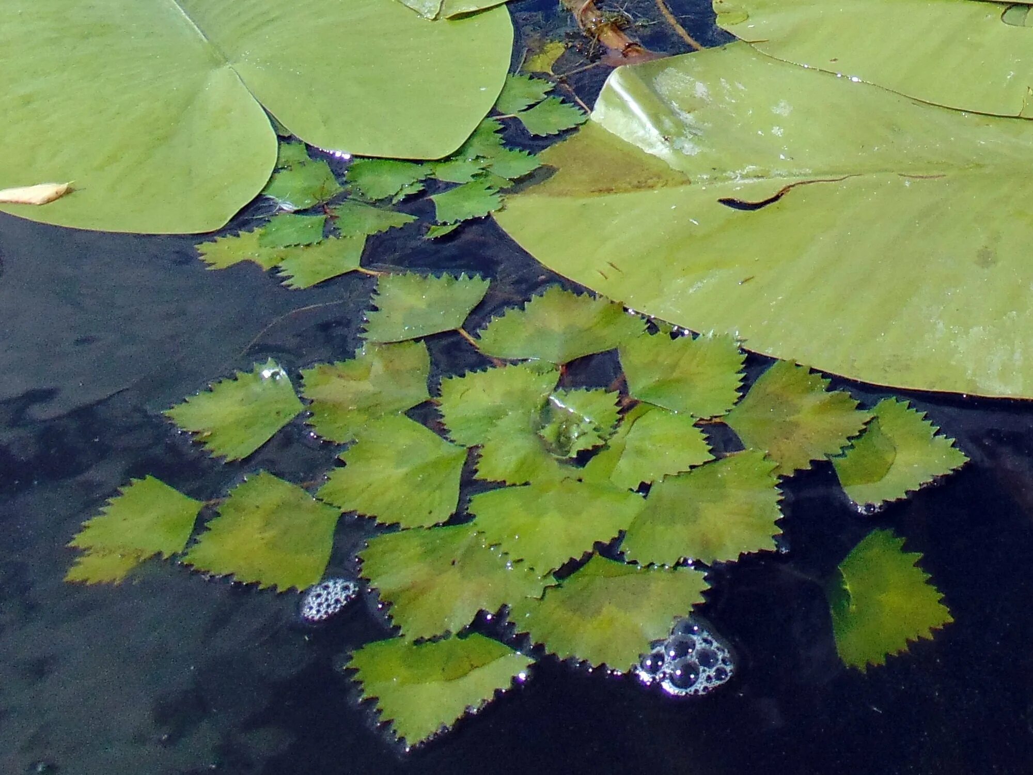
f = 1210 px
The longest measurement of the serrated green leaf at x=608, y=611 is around 0.050 meters.
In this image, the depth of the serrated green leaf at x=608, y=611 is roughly 0.312 meters.
